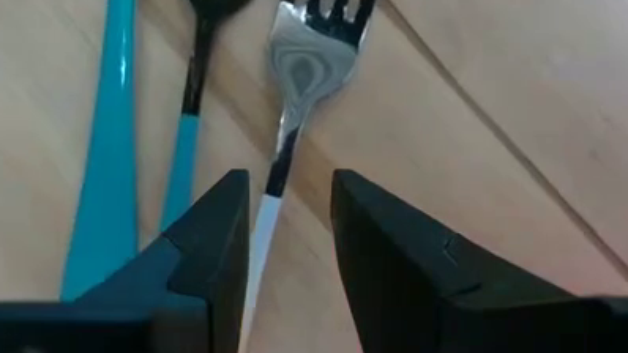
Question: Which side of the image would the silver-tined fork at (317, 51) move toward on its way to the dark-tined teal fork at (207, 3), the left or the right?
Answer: left

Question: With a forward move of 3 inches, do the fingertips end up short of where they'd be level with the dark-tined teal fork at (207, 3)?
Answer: No.

